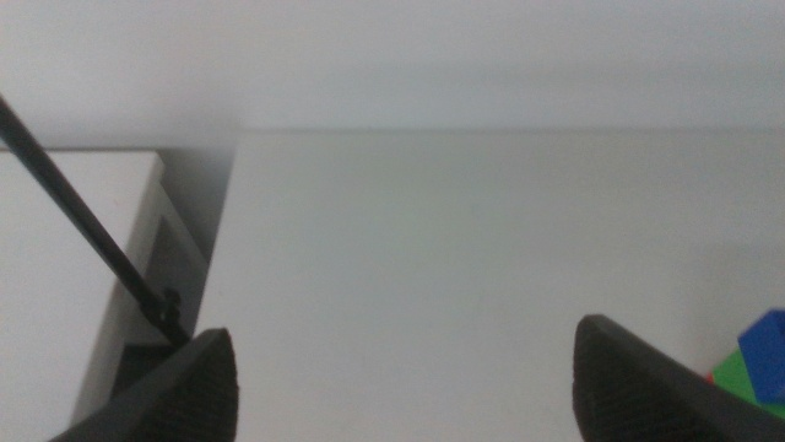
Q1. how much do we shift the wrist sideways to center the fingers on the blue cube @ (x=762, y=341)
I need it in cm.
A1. Close to 26.3 cm right.

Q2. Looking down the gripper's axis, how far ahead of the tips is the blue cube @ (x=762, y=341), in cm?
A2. Around 24.3 cm forward.

